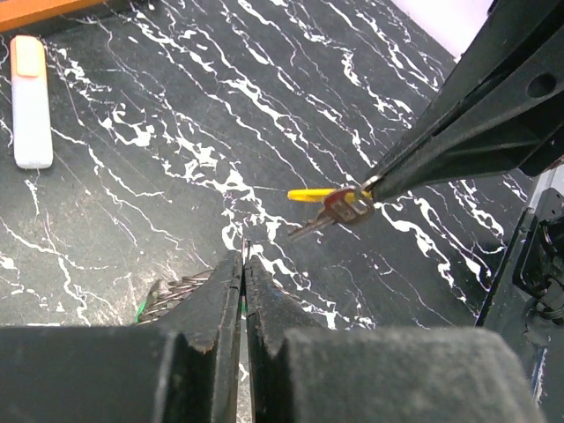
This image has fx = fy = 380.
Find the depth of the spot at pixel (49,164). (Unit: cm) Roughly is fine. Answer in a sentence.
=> The estimated depth of the spot at pixel (49,164) from the camera is 25 centimeters.
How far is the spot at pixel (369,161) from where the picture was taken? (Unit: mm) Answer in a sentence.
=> From where the picture was taken, the spot at pixel (369,161) is about 412 millimeters away.
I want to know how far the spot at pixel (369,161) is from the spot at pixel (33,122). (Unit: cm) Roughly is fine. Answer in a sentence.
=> Between the spot at pixel (369,161) and the spot at pixel (33,122), the distance is 31 centimeters.
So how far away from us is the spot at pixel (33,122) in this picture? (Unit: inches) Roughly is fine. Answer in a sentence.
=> Looking through the camera, the spot at pixel (33,122) is about 10 inches away.
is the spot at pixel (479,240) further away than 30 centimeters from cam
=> yes
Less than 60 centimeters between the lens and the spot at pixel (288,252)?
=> yes
